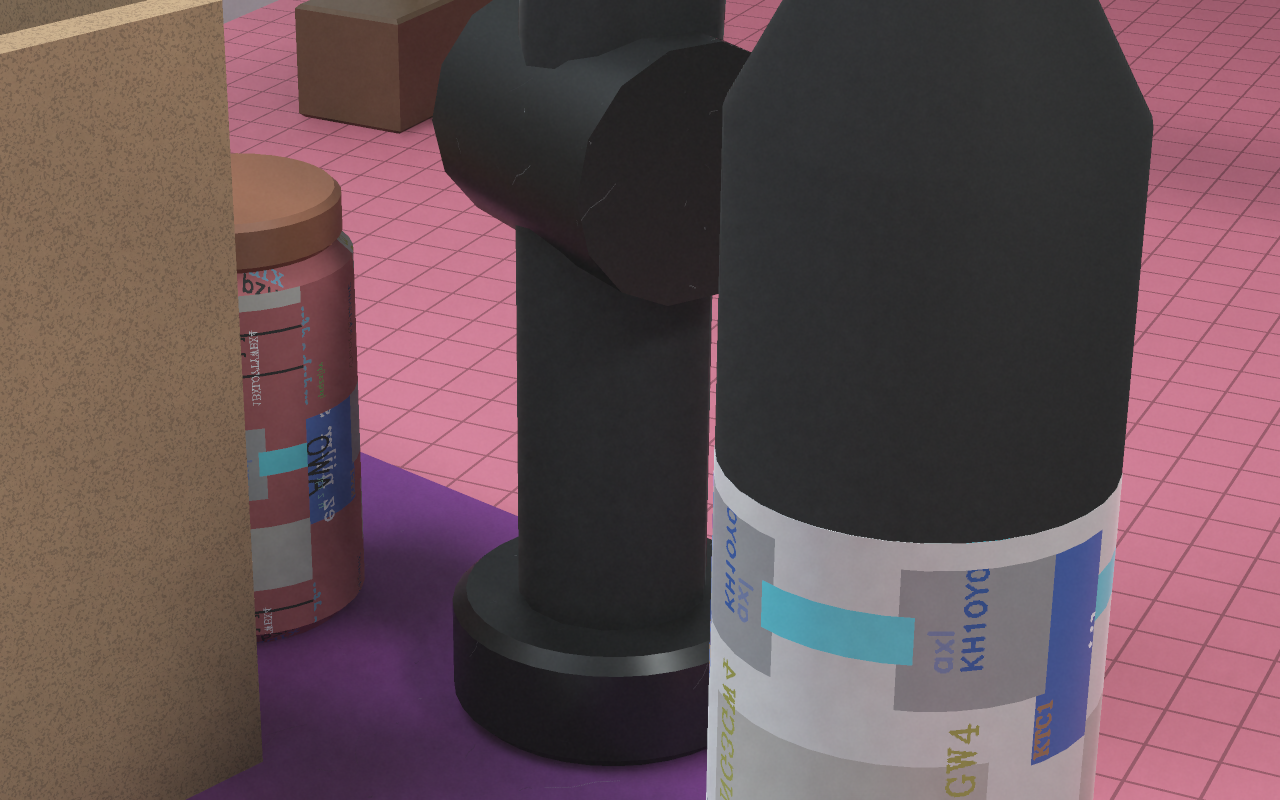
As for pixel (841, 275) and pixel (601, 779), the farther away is pixel (601, 779).
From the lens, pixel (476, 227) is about 116.5 cm away.
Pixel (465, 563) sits 87.2 cm from the camera.
